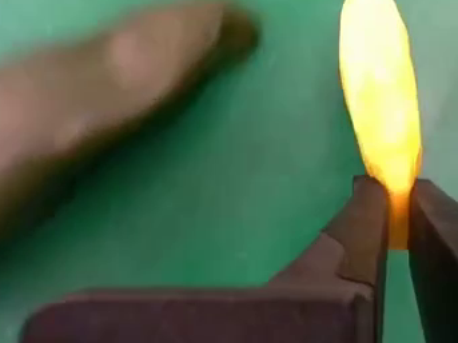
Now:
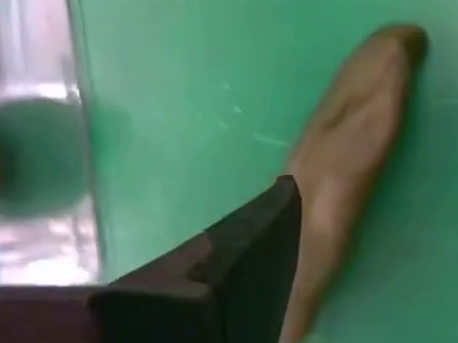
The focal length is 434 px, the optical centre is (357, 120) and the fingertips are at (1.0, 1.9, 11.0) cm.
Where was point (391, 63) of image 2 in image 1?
[203, 35]
